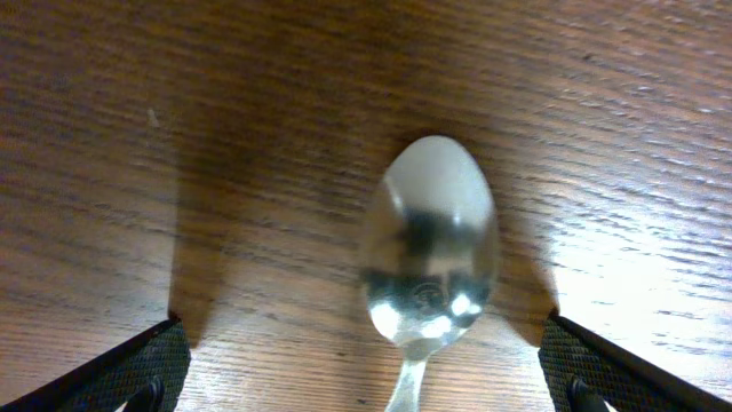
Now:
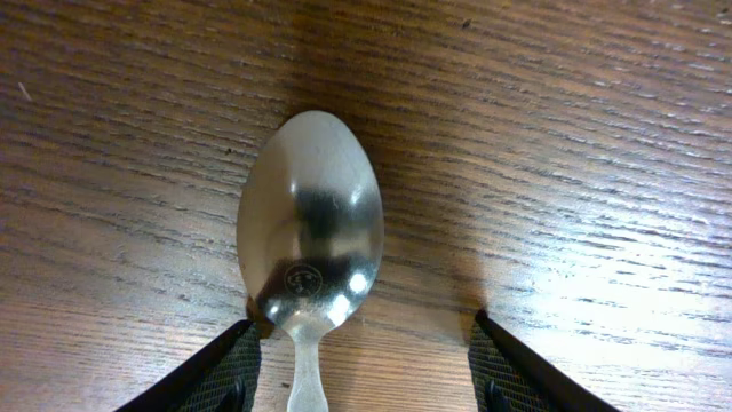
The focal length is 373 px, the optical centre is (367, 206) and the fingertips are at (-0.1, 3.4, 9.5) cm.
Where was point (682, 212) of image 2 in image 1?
out of view
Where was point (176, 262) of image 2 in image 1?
[272, 282]
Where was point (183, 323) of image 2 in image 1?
[267, 341]
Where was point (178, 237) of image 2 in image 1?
[279, 257]
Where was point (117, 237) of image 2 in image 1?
[216, 258]
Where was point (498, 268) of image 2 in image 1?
[583, 282]
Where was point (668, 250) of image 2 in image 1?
out of view
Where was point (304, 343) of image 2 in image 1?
[412, 361]
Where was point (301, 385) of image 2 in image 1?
[399, 401]
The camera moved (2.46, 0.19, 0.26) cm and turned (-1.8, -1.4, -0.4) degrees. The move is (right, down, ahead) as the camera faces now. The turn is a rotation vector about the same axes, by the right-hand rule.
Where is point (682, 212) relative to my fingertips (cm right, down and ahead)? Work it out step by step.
Match in image 1: out of view, so can't triangulate
Estimated depth ≈ 7.7 cm
Right of the camera = (x - centre x) · depth / focal length = (682 - 367) · 7.7 / 373 = 6.5 cm
Down from the camera = (y - centre y) · depth / focal length = (212 - 206) · 7.7 / 373 = 0.1 cm
Offset = (right, down, depth) - fingertips = (6.5, 0.1, 7.7) - (-0.1, 3.4, 9.5) = (6.6, -3.3, -1.8) cm
Would the fingertips close on that exact spot? no
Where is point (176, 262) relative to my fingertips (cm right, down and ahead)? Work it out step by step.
Match in image 1: (272, 282)
Lens distortion: small
Without the rotation = (272, 282) rotated by (1.8, 1.4, 0.4) degrees = (282, 269)
Shift in x = 282 - 176 = 106 px
Pixels from centre = 282 - 367 = -85 px
Depth = (focal length · move right - pixels from centre · move ahead) / shift = (373 · 2.46 - (-85) · 0.26) / 106 = (917.58 - (-22.1)) / 106 = 939.68 / 106 = 8.9 cm
Right of the camera = (x - centre x) · depth / focal length = (176 - 367) · 8.9 / 373 = -4.6 cm
Down from the camera = (y - centre y) · depth / focal length = (262 - 206) · 8.9 / 373 = 1.3 cm
Offset = (right, down, depth) - fingertips = (-4.6, 1.3, 8.9) - (-0.1, 3.4, 9.5) = (-4.5, -2.1, -0.6) cm
Would the fingertips close on that exact spot? no
